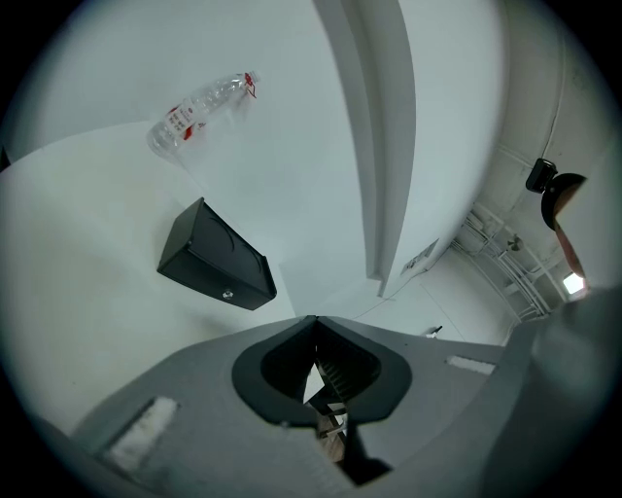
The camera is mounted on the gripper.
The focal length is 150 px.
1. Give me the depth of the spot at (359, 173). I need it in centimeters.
approx. 58.5 centimeters
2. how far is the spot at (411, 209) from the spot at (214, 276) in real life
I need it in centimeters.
approx. 83.1 centimeters
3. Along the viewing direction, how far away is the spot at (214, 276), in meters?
approx. 0.212 meters
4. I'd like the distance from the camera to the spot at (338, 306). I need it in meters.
approx. 1.808 meters
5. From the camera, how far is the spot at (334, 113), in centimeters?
approx. 38.0 centimeters
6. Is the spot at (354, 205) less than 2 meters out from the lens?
yes
